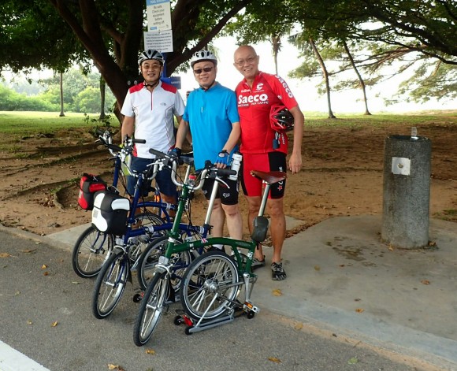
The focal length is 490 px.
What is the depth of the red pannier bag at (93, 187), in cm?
430.1
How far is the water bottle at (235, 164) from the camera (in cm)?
388.3
